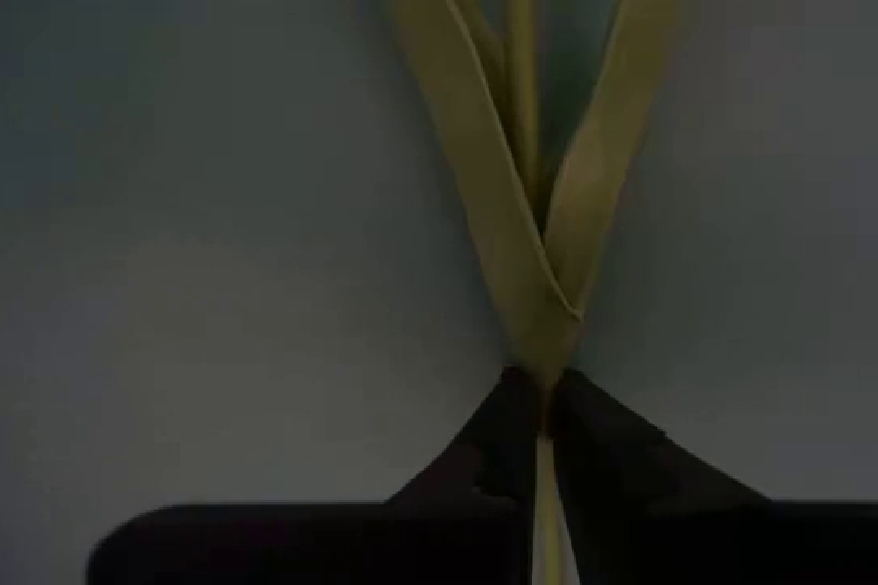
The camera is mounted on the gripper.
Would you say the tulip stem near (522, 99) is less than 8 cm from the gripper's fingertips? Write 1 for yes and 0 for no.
1
